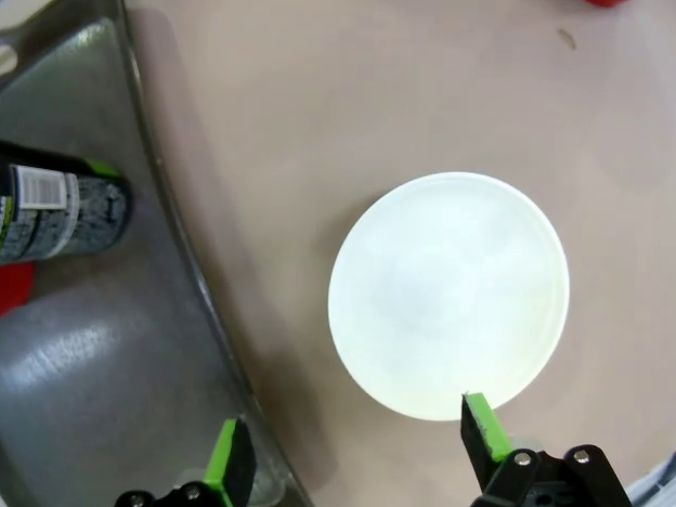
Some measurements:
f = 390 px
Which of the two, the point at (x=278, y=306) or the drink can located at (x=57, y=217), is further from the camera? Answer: the point at (x=278, y=306)
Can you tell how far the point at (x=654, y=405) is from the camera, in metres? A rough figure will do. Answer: 0.22 metres
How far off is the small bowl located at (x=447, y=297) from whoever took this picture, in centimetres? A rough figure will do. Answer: 16 centimetres
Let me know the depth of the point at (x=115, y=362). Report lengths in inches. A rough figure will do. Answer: 8 inches
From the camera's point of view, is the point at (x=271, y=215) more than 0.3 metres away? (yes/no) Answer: no
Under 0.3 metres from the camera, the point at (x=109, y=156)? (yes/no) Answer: yes
